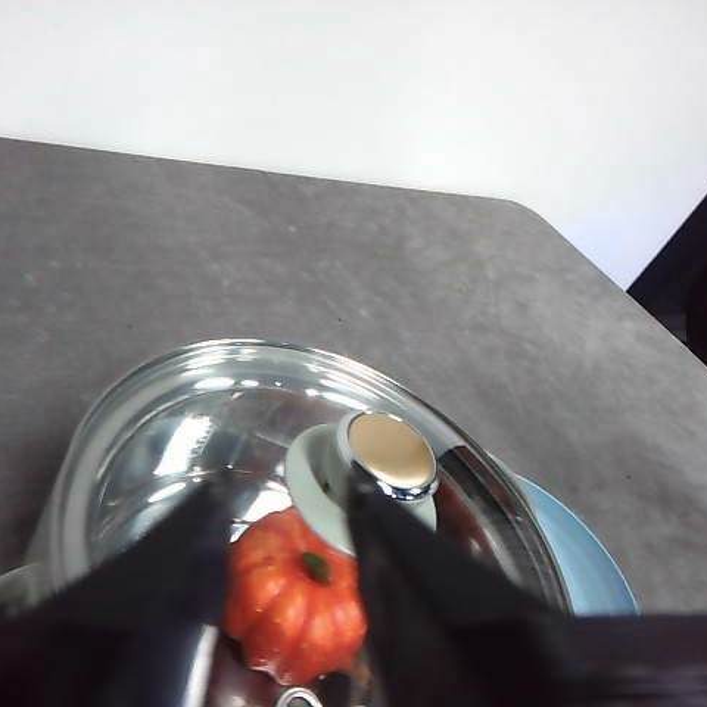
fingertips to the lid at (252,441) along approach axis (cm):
22.5
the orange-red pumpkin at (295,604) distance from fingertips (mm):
192
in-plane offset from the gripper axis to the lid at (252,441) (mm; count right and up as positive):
[-22, -108]
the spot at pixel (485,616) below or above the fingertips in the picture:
below
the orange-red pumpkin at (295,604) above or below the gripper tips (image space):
below
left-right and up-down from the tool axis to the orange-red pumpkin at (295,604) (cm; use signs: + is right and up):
[0.2, -14.1]
